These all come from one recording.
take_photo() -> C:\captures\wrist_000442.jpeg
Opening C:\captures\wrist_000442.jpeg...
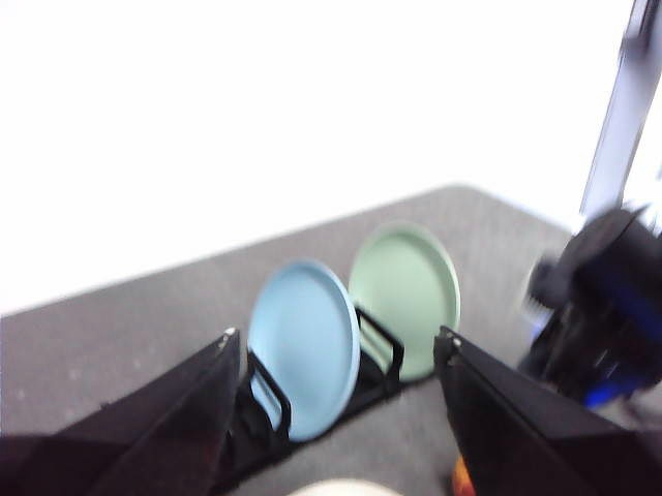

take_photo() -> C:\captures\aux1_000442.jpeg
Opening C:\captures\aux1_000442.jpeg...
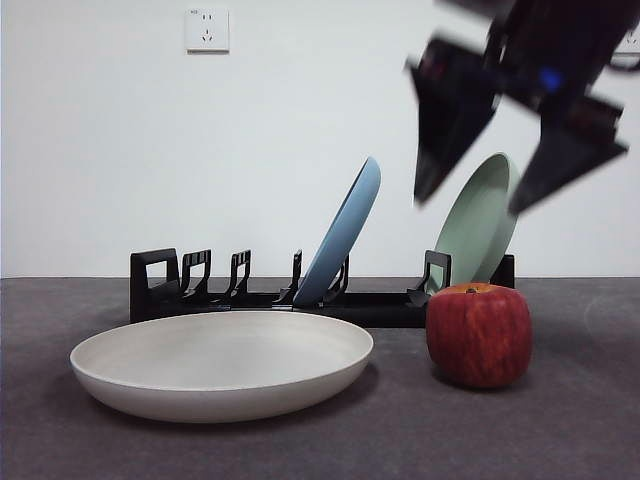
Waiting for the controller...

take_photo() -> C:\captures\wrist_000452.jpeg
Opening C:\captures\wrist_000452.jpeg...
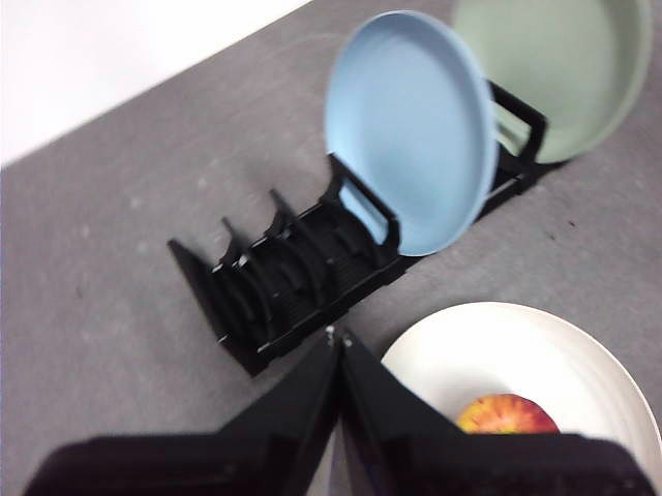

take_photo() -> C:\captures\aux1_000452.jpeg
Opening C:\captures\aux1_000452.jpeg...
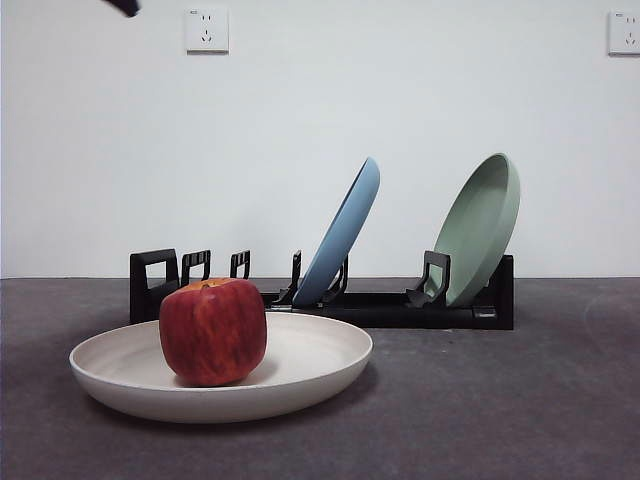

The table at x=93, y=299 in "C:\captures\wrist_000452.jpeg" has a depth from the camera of 49.1 cm.
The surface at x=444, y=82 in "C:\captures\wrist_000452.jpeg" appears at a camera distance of 37.4 cm.
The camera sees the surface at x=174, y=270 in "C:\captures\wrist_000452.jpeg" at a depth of 49.5 cm.
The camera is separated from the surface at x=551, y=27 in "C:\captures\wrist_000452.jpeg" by 42.9 cm.
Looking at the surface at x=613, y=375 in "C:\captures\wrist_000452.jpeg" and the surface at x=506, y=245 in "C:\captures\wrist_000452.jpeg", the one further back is the surface at x=506, y=245 in "C:\captures\wrist_000452.jpeg".
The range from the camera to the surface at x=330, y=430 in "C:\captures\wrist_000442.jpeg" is 57.5 cm.
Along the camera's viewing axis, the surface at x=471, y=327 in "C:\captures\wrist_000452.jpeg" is 39.0 cm out.
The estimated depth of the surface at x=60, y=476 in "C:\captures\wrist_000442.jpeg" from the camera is 6.1 cm.
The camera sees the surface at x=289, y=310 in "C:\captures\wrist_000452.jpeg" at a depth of 42.3 cm.
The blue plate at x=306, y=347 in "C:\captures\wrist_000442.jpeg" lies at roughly 57.8 cm from the camera.
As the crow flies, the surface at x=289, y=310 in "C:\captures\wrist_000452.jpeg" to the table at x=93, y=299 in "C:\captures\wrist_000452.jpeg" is 22.1 cm.
